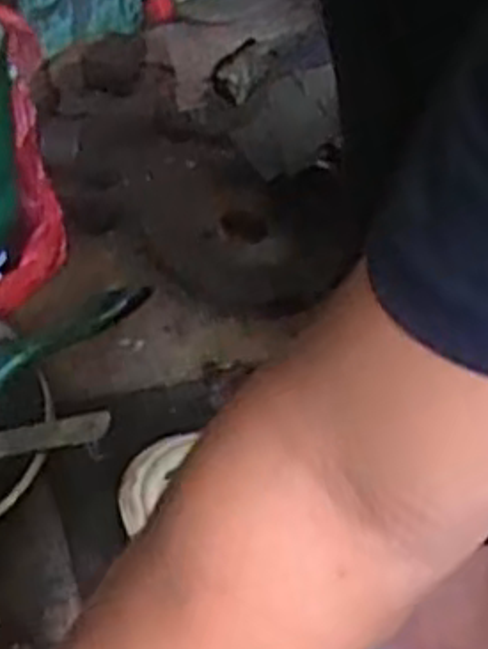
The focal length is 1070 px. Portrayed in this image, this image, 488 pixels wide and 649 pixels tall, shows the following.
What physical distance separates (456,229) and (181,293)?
65.0 centimetres

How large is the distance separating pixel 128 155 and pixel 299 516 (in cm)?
72.3

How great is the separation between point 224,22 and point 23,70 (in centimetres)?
41.4

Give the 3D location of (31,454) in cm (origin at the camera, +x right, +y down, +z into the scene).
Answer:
(-14.1, 8.6, 69.8)

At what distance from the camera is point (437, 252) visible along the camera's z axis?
26.6cm

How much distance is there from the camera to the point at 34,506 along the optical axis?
712mm

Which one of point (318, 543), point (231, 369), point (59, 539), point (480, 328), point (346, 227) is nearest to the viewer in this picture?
point (480, 328)

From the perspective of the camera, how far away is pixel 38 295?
87.7cm

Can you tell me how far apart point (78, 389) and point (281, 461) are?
21.06 inches

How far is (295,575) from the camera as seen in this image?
1.065 ft

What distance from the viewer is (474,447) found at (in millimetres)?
296

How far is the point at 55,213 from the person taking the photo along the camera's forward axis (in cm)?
92.0

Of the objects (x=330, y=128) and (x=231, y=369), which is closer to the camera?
(x=231, y=369)

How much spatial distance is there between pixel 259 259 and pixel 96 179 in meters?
0.173

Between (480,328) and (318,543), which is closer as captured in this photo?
(480,328)

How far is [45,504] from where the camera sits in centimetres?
71.1

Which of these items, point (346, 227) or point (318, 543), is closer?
point (318, 543)

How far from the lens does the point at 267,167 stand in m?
0.926

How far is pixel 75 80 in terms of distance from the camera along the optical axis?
110.6 cm

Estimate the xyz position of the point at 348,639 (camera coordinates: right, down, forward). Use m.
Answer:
(0.033, 0.099, 0.340)

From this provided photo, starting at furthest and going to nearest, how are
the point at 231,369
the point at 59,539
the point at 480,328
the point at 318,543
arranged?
the point at 231,369 → the point at 59,539 → the point at 318,543 → the point at 480,328

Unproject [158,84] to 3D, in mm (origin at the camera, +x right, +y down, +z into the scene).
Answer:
(-89, -250, 1105)

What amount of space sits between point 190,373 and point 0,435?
0.174 m
